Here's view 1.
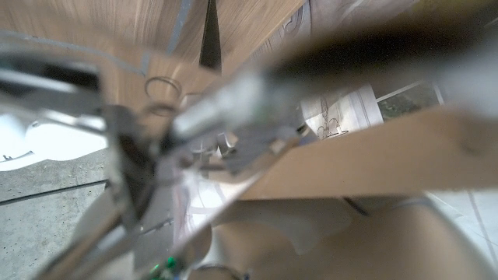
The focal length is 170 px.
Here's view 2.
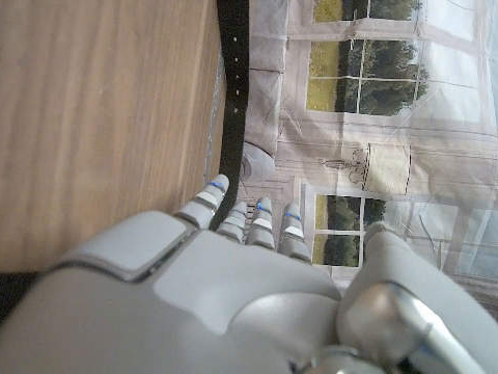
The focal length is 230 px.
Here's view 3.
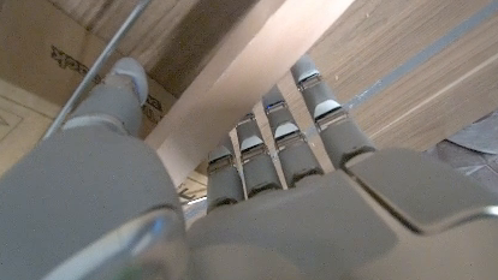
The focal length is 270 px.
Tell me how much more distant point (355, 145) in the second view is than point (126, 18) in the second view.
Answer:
Approx. 42.4 centimetres.
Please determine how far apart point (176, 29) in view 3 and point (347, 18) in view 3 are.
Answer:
Approx. 13.1 centimetres.
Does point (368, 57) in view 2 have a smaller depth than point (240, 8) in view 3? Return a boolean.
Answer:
False
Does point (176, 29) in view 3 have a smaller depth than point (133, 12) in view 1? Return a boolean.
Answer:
True
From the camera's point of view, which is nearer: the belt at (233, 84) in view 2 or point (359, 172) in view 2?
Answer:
The belt at (233, 84) in view 2.
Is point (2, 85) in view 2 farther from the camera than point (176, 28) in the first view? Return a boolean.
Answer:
False
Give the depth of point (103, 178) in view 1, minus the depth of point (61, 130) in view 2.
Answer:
51.0 centimetres.
